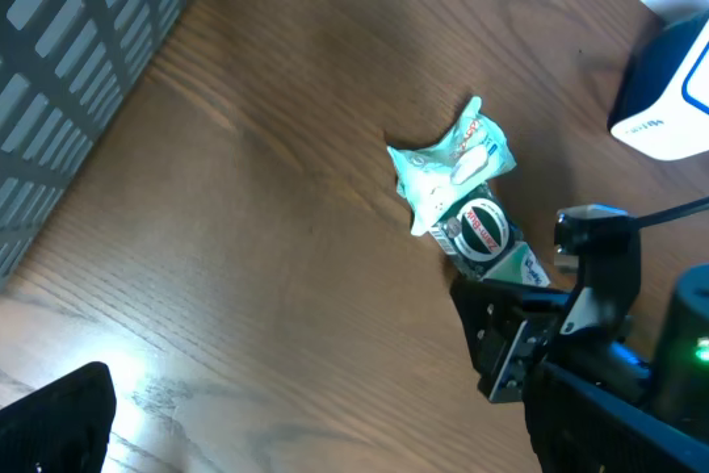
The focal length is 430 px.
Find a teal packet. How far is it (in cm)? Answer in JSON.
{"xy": [441, 170], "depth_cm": 35.1}
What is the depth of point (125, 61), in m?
0.27
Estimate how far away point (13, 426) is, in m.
0.07
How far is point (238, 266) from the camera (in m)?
0.35
